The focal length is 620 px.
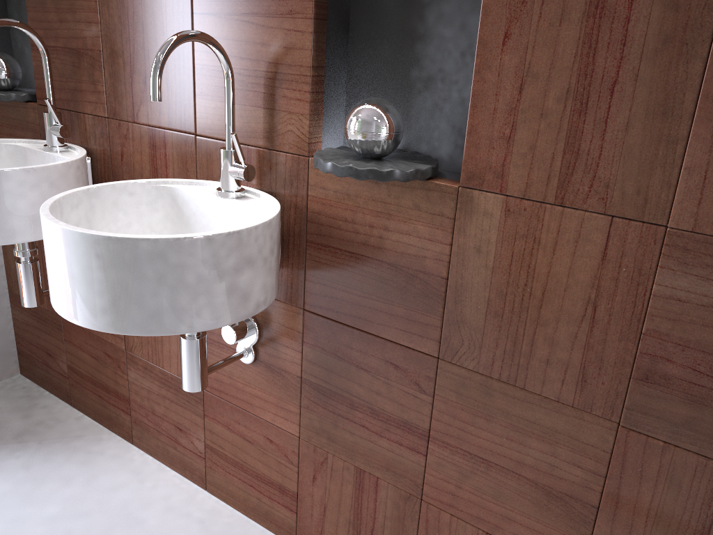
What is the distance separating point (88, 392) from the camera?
75.2 inches

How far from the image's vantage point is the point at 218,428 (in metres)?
1.56

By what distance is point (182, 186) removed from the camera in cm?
130

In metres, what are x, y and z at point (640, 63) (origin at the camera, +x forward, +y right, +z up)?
(0.81, 0.37, 0.27)

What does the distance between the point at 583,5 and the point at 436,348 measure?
60 centimetres

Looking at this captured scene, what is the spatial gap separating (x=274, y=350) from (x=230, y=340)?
0.10 meters

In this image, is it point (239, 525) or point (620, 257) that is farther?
point (239, 525)

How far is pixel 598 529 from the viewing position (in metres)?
1.02

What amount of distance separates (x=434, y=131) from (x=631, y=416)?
0.59m

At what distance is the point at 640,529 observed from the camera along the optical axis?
972 mm

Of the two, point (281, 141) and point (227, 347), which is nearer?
point (281, 141)

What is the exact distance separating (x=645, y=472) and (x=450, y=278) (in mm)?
422

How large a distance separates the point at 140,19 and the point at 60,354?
3.66ft

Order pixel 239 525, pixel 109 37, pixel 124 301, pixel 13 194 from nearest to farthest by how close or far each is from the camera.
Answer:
pixel 124 301
pixel 13 194
pixel 109 37
pixel 239 525

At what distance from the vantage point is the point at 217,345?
4.86ft

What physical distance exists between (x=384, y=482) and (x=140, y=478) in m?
0.79

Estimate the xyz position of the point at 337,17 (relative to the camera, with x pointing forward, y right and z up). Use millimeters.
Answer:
(1151, -36, 465)

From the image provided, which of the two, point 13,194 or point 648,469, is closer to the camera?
point 648,469

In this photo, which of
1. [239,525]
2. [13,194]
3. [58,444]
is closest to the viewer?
[13,194]

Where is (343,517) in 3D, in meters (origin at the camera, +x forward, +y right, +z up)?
(1.37, -0.03, -0.56)

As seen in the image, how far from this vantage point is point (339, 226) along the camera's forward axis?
3.85 feet

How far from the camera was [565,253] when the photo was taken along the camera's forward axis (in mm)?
936

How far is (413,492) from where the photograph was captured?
1235mm
